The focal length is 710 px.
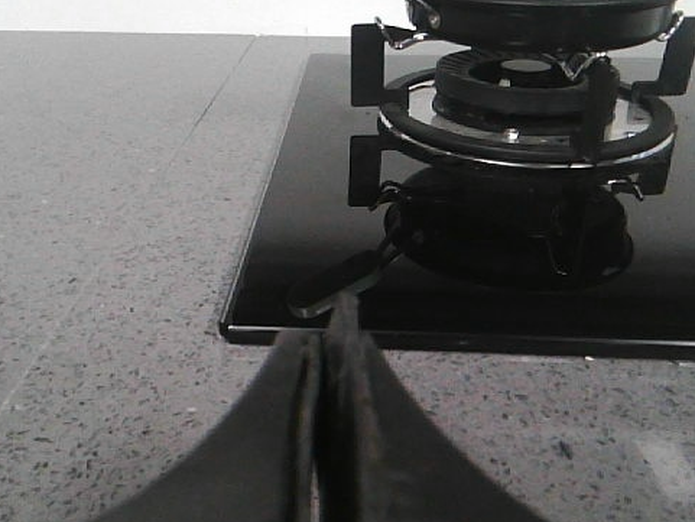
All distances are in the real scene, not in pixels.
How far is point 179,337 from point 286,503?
0.623 feet

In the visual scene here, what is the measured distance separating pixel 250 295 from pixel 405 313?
0.059 meters

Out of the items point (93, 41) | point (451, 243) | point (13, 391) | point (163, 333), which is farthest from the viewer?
point (93, 41)

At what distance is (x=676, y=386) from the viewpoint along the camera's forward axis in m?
0.233

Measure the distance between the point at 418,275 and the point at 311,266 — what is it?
0.044 meters

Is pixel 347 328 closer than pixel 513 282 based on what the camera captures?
Yes

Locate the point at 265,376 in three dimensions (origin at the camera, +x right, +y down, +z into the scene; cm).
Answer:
(-1.2, 1.7, 10.7)

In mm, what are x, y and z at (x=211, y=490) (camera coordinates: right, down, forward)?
(-13, 23, 71)

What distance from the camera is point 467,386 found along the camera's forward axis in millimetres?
231

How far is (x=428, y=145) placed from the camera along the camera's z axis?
40.2cm

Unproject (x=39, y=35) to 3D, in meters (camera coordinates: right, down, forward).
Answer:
(-0.302, -0.221, 0.682)

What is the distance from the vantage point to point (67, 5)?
0.685m

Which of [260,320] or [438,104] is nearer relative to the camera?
[260,320]

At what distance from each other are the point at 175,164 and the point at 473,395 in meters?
0.238

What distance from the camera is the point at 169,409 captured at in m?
0.219

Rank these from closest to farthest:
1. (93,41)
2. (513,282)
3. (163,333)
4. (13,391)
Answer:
(13,391) → (163,333) → (513,282) → (93,41)

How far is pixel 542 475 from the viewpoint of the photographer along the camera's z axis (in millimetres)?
199

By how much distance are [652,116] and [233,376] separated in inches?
12.84

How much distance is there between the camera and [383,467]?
7.8 centimetres

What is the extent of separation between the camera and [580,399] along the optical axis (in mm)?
226

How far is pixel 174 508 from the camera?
6.7 centimetres

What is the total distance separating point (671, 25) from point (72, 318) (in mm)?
343

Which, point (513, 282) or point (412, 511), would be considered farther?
point (513, 282)
